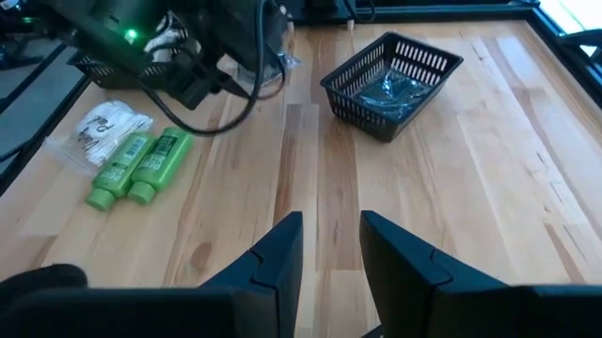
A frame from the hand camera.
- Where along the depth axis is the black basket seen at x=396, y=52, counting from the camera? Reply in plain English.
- About 0.432 m.
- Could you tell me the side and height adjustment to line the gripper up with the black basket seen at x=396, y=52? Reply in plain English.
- That's 0.116 m right and 0.060 m up.
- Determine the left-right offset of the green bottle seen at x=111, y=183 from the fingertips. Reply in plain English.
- Roughly 0.217 m left for the green bottle seen at x=111, y=183.
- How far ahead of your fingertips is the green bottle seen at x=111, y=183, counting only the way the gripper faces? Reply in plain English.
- Around 0.196 m to go.
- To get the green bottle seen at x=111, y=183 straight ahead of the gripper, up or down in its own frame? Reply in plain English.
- To aim directly at the green bottle seen at x=111, y=183, the end effector must shift, in its own frame, down.
